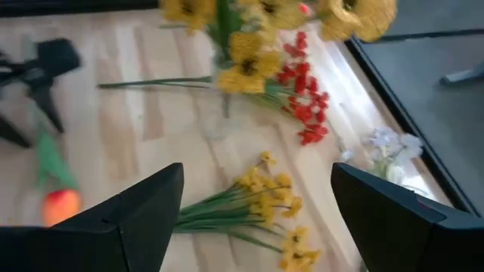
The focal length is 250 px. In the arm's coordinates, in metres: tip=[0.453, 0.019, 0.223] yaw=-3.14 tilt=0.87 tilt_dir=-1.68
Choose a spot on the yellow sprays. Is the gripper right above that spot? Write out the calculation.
Yellow sprays: pixel (249, 199)
Spot straight below the gripper: (224, 237)
Offset right in the picture ~ 0.030 m
Offset up in the picture ~ 0.043 m
Picture right, in the arm's axes = (cos(yaw), sin(yaw)) = (cos(-3.14), sin(-3.14)) = (-1.000, -0.002)
Picture up, in the arm's axes = (-sin(yaw), cos(yaw)) = (0.002, -1.000)
Move = offset right * picture right + offset up * picture up = 0.030 * (-1.000, -0.002) + 0.043 * (0.002, -1.000) = (-0.030, -0.043) m
New position = tip + move = (0.453, 0.019) + (-0.030, -0.043) = (0.423, -0.024) m
Length of the move = sqrt((-0.030)**2 + (-0.043)**2) = 0.052 m
Lined up (within 0.02 m)? 0.052 >= 0.02, so no
